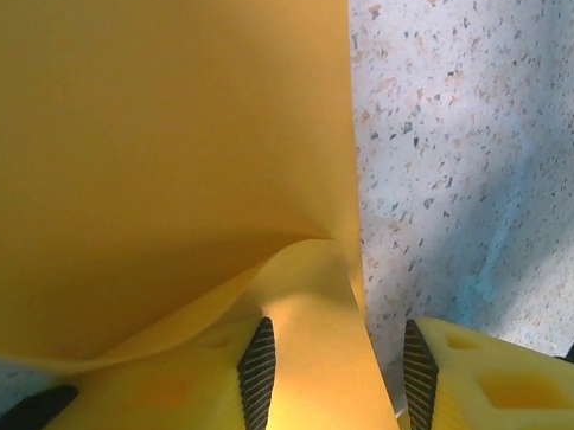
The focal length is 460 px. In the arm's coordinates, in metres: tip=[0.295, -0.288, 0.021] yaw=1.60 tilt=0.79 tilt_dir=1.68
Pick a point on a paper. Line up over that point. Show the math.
Paper: pixel (153, 101)
Spot straight below the gripper: (314, 324)
Error right in the image ≈ -0.024 m
Error up in the image ≈ 0.052 m
Image right, in the arm's axes = (cos(yaw), sin(yaw)) = (cos(1.60), sin(1.60)) = (-0.029, 1.000)
Image up, in the arm's axes = (-sin(yaw), cos(yaw)) = (-1.000, -0.029)
Move = error right × image right + error up × image up = -0.024 × (-0.029, 1.000) + 0.052 × (-1.000, -0.029) = (-0.051, -0.026) m
Goal = tip + move = (0.295, -0.288) + (-0.051, -0.026) = (0.244, -0.314) m
Length of the move = √((-0.051)² + (-0.026)²) = 0.057 m
Lined up before the move (within 0.02 m)? 0.057 ≥ 0.02, so no
